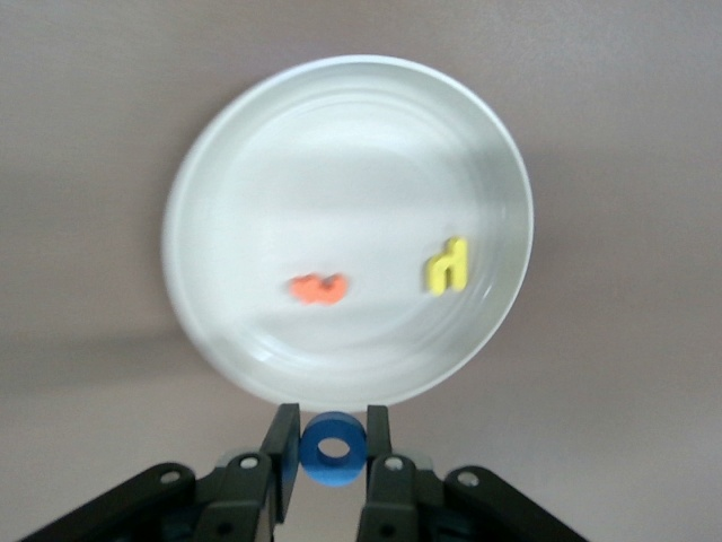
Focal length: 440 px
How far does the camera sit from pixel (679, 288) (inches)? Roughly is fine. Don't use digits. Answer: thirteen inches
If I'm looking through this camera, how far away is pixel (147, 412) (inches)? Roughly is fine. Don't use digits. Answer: eleven inches
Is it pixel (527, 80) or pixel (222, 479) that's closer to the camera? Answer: pixel (222, 479)
